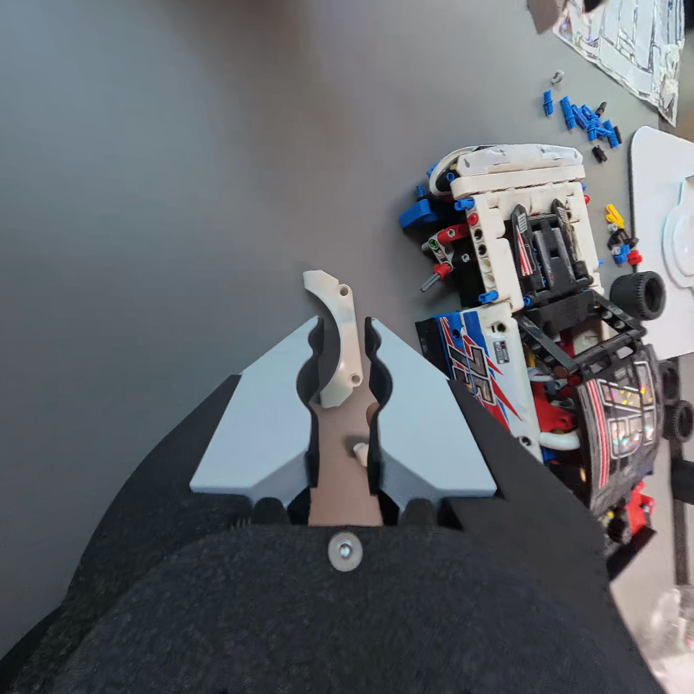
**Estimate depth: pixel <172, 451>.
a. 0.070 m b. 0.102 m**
a. 0.070 m

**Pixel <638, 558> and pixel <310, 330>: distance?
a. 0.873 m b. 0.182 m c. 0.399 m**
c. 0.399 m

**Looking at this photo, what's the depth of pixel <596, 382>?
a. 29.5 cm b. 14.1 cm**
b. 14.1 cm

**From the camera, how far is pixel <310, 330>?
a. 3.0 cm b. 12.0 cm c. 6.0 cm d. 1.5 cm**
b. 12.0 cm

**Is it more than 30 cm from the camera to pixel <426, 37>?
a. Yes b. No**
b. No

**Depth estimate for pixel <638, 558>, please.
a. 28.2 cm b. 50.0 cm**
a. 28.2 cm

